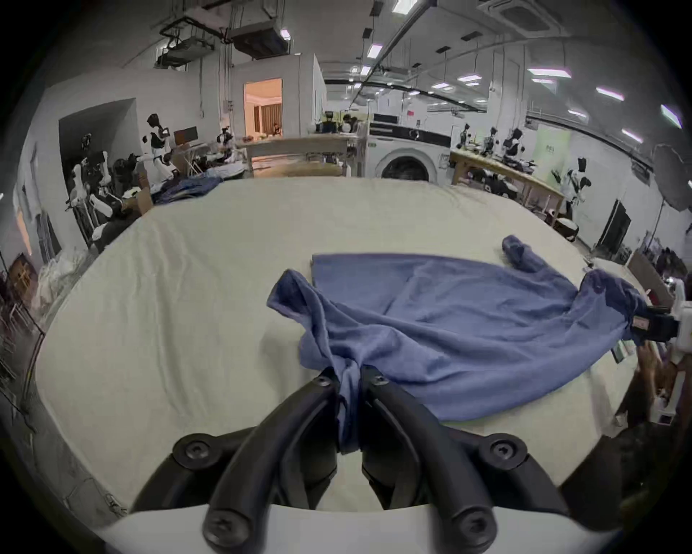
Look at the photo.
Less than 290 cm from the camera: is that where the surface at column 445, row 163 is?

Yes

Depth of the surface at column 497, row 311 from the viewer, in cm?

21.8 cm

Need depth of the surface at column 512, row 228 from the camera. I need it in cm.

57.4 cm

